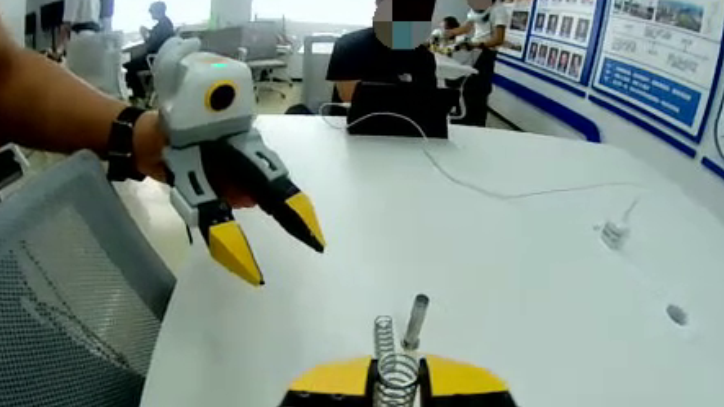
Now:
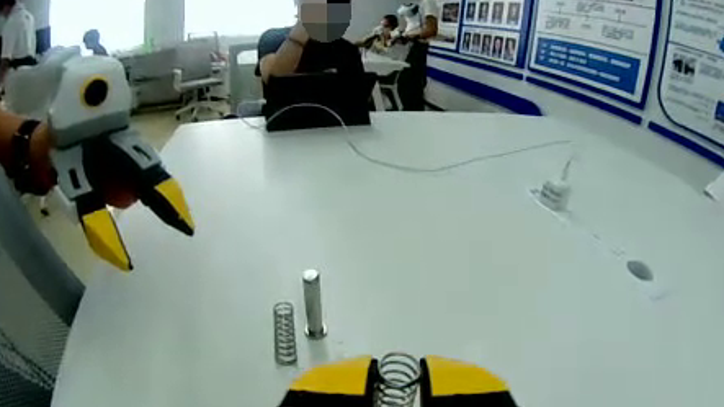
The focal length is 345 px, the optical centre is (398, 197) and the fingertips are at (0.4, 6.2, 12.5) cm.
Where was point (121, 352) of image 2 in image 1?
[215, 350]
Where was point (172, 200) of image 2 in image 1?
[304, 216]
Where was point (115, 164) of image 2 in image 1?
[236, 169]
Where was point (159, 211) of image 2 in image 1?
[287, 225]
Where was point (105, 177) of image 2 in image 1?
[223, 179]
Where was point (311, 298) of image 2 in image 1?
[416, 314]
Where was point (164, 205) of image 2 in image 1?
[294, 220]
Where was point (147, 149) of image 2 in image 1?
[272, 157]
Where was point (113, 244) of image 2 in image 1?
[244, 258]
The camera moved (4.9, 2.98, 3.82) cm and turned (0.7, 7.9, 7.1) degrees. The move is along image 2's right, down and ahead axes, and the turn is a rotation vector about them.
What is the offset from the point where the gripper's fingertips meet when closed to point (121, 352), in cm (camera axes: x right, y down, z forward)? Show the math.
Same point in image 1: (215, 350)
Lens distortion: too large to triangulate
Depth ≈ 18.0 cm
Right of the camera ≈ -21.2 cm
Down from the camera ≈ 11.9 cm
Offset = (right, down, depth) - fingertips = (-21.2, 11.9, 18.0) - (0.4, 6.2, 12.5) = (-21.6, 5.7, 5.5) cm
Would the fingertips close on that exact spot? no
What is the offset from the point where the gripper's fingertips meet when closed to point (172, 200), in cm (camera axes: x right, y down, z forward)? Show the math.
Same point in image 1: (304, 216)
Lens distortion: too large to triangulate
Depth ≈ 20.8 cm
Right of the camera ≈ -16.1 cm
Down from the camera ≈ 0.2 cm
Offset = (right, down, depth) - fingertips = (-16.1, 0.2, 20.8) - (0.4, 6.2, 12.5) = (-16.5, -6.0, 8.3) cm
Would the fingertips close on that exact spot? no
